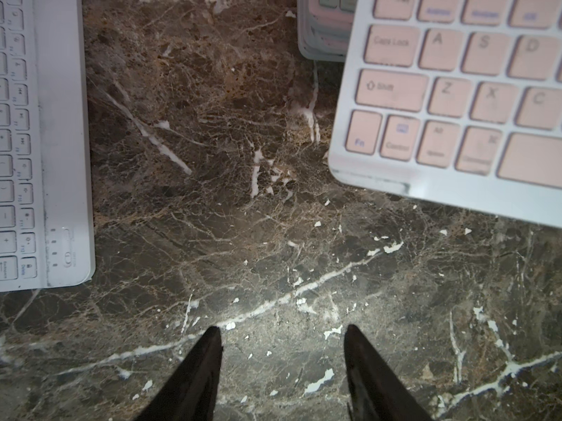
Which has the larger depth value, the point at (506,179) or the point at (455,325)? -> The point at (455,325) is deeper.
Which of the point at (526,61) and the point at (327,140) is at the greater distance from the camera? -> The point at (327,140) sits farther back.
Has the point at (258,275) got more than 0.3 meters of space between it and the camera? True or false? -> False.
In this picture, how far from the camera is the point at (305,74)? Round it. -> Approximately 0.21 meters.
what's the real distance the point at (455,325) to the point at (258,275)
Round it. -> About 0.21 meters apart.
